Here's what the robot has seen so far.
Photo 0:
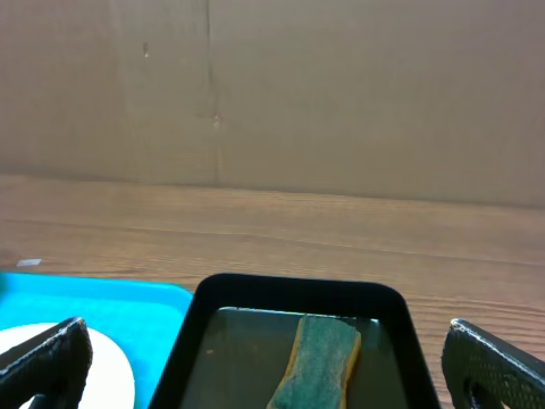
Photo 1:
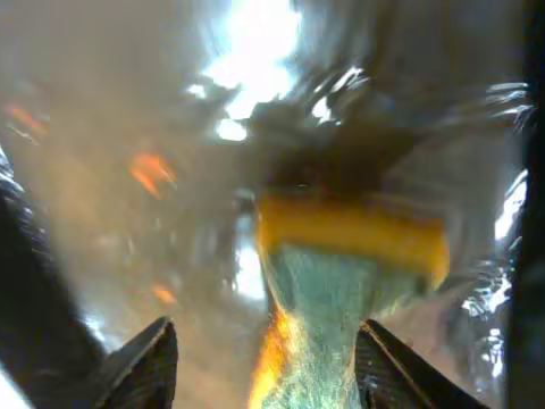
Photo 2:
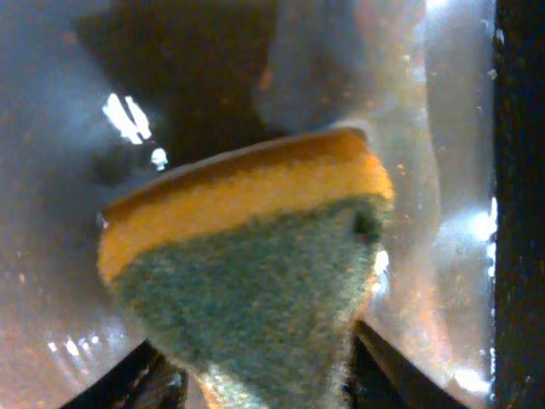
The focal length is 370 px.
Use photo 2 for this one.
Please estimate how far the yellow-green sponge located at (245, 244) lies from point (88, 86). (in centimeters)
approx. 4.3 centimetres
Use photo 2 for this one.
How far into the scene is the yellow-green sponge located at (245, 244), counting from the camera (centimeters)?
approx. 6.1 centimetres
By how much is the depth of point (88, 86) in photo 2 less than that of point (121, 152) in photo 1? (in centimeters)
5.7 centimetres
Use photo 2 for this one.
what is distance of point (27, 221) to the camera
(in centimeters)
approx. 7.9 centimetres
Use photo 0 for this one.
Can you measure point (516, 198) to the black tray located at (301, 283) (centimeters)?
approx. 44.8 centimetres
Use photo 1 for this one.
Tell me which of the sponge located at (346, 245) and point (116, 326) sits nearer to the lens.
the sponge located at (346, 245)
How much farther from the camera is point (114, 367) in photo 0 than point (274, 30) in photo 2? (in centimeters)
20.9 centimetres
